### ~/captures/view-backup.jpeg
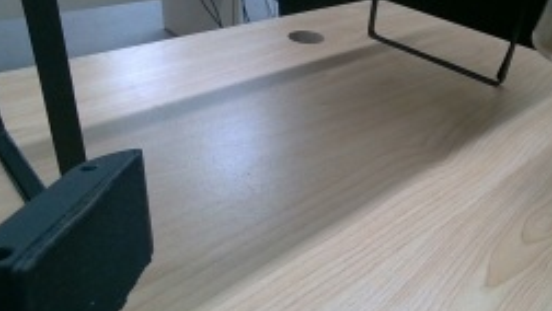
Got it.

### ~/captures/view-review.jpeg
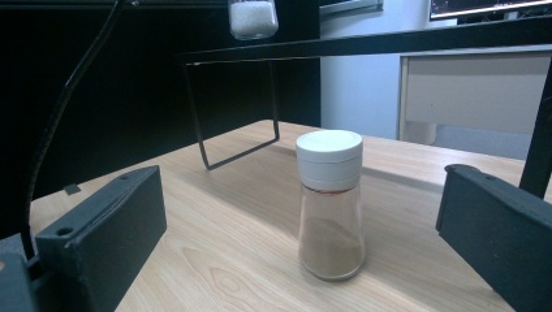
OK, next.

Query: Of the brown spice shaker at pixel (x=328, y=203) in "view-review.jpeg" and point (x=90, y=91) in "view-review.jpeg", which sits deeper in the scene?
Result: Point (x=90, y=91) in "view-review.jpeg"
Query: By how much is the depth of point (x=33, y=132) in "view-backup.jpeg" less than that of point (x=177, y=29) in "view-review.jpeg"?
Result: 39.6 inches
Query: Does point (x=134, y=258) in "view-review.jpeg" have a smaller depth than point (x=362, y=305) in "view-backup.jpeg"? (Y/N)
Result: Y
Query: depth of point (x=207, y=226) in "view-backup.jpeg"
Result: Roughly 12.2 inches
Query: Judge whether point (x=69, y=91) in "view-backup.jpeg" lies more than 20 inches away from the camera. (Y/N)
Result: N
